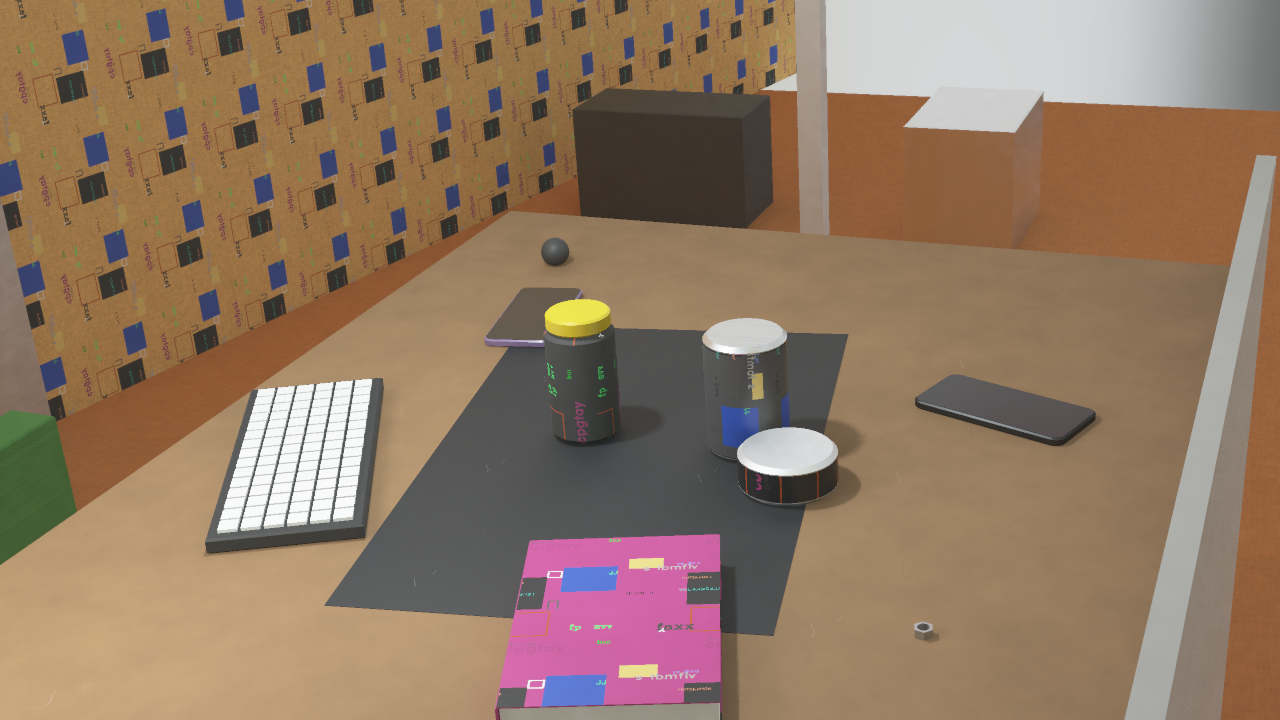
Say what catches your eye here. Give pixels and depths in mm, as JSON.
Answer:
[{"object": "ball", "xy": [555, 251], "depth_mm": 1883}, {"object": "can", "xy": [787, 466], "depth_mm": 1327}]

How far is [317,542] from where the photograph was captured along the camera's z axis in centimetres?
133.1

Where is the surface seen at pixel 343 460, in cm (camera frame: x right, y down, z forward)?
(-26.3, 8.9, 143.0)

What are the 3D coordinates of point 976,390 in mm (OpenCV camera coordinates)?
(314, 28, 1500)

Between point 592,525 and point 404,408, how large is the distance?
12.38 inches

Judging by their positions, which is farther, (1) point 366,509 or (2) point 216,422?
(2) point 216,422

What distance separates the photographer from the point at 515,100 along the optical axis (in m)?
4.95

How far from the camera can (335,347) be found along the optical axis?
1.72 m

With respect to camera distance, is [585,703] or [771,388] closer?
[585,703]

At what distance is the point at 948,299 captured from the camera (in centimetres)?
173.1

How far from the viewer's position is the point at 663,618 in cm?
114.7

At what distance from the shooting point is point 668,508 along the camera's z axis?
1.35m

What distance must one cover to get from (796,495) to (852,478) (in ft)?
0.23

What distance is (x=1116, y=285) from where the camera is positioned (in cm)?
173.8

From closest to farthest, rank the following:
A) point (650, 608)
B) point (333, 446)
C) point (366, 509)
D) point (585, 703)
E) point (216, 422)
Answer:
1. point (585, 703)
2. point (650, 608)
3. point (366, 509)
4. point (333, 446)
5. point (216, 422)

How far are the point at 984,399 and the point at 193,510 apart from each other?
2.349 feet

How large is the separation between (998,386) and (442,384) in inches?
21.37

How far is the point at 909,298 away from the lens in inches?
68.53
